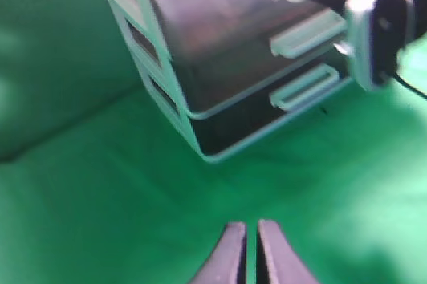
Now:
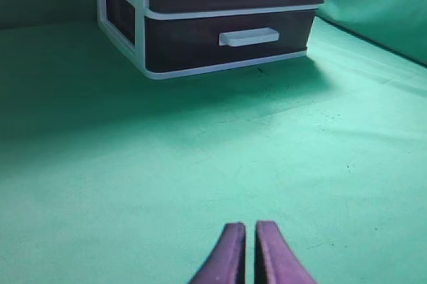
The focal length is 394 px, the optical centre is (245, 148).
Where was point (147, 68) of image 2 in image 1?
[203, 153]
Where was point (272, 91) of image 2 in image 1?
[340, 144]
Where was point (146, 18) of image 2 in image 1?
[189, 118]
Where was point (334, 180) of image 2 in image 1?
out of view
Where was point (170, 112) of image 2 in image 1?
[236, 213]
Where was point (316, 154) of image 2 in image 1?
[403, 245]
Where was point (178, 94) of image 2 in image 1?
[240, 180]
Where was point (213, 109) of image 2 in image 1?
[279, 196]
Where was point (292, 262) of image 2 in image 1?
on the gripper
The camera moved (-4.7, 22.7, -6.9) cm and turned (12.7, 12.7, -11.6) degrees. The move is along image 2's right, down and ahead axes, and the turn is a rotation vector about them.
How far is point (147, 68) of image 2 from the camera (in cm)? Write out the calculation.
Same point in image 1: (203, 153)
Lens distortion: small
Without the rotation = (203, 153) rotated by (-12.7, -12.7, 11.6) degrees = (99, 226)
Shift in y = 226 - 68 = 158 px
Pixels from centre = 226 - 148 = 78 px
Depth = (focal length × move down - pixels from centre × move ahead) / shift = (394 × 22.7 - 78 × (-6.9)) / 158 = (8943.8 - (-538.2)) / 158 = 9482 / 158 = 60.0 cm
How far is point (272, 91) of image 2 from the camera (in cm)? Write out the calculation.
Same point in image 1: (340, 144)
Lens distortion: small
Without the rotation = (340, 144) rotated by (-12.7, -12.7, 11.6) degrees = (242, 242)
Shift in y = 242 - 91 = 151 px
Pixels from centre = 242 - 148 = 94 px
Depth = (focal length × move down - pixels from centre × move ahead) / shift = (394 × 22.7 - 94 × (-6.9)) / 151 = (8943.8 - (-648.6)) / 151 = 9592.4 / 151 = 63.5 cm
